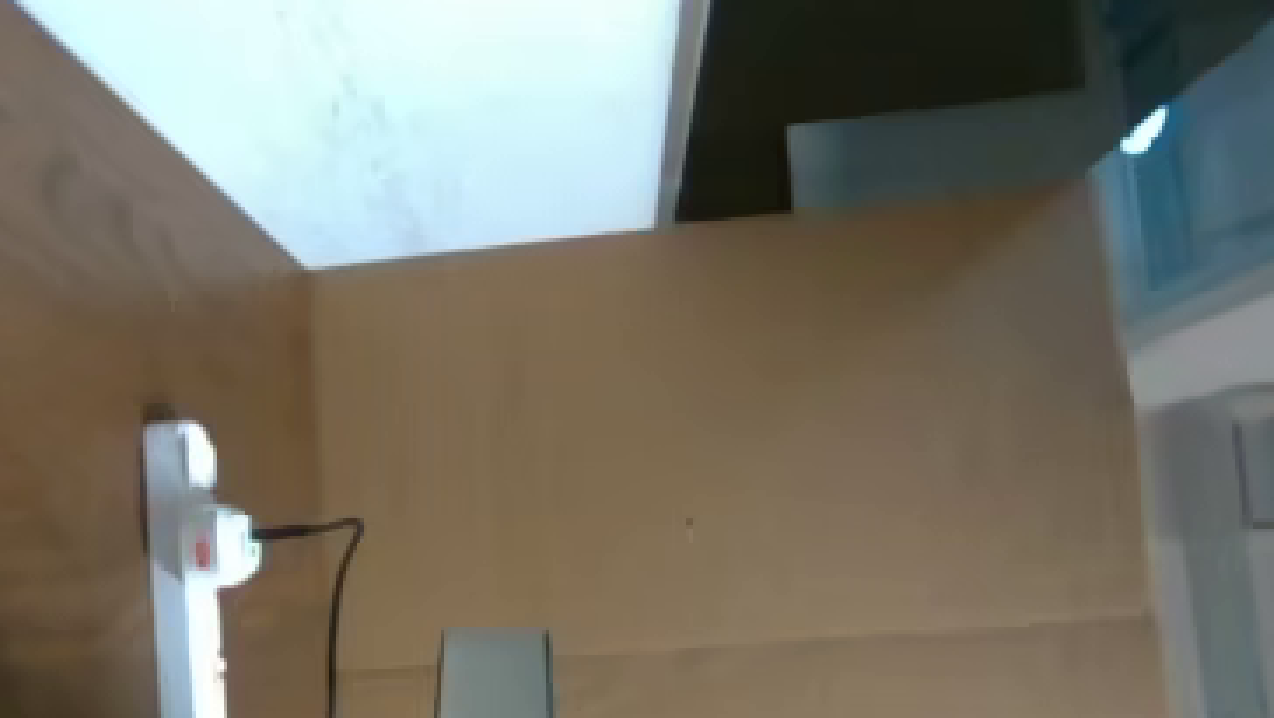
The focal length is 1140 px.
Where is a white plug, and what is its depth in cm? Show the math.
Location: (201, 530)
Edge pixels: (151, 587), (245, 581)
Apparent size = √((245 − 151)² + (587 − 581)²) = 94 px
Actual size ≈ 5.8 cm
Distance = focal length × actual size / apparent size = 1140 × 5.8 / 94 = 70.3 cm
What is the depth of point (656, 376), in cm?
109.3
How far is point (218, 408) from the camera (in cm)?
88.1
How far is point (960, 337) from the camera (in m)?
1.05
